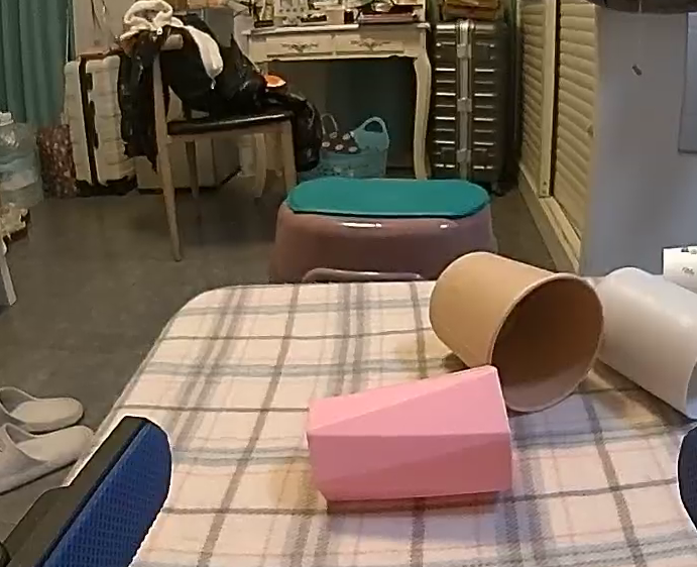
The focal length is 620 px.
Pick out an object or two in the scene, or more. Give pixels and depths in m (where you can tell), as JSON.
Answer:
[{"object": "teal cushion", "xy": [389, 197], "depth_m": 0.943}, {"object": "pink faceted cup", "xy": [412, 451], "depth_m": 0.282}, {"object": "brown paper cup", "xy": [517, 330]}]

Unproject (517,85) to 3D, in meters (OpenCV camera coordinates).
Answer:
(0.693, -0.821, 2.412)

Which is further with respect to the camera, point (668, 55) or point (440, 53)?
point (440, 53)

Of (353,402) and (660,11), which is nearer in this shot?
(353,402)

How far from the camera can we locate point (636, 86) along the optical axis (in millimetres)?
1177

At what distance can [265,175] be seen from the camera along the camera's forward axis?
2775mm

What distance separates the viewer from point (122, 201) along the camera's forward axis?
105.50 inches

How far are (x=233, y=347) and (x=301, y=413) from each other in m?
0.100

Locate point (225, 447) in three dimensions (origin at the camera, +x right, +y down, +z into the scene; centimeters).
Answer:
(-7.3, 9.6, 35.2)

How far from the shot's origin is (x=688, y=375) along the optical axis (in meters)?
0.310

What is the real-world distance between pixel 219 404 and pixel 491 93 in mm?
2194

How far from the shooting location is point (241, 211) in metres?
2.448

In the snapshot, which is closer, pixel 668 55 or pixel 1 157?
pixel 668 55

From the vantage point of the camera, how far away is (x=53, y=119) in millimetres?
3090

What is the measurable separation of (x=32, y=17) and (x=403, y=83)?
2.128 m

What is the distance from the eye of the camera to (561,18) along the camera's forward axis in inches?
71.69

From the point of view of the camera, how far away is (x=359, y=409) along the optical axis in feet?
0.969

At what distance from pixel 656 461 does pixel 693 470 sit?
0.817 ft
